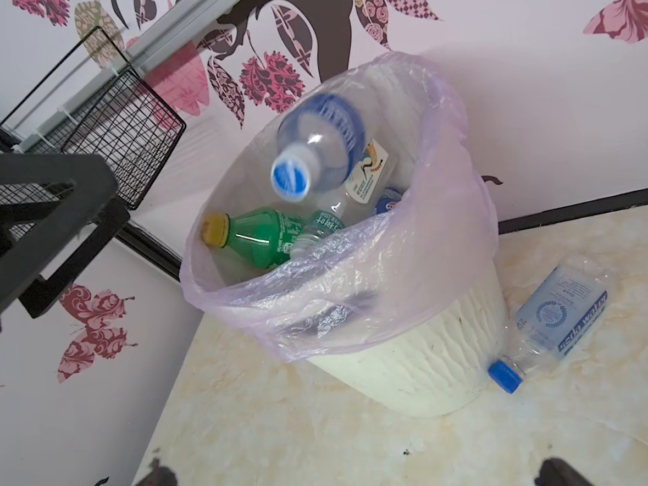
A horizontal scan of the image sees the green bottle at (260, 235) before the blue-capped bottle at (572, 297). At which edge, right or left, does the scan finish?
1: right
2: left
1
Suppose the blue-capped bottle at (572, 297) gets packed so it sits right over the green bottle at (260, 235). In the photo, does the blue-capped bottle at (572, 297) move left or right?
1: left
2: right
1
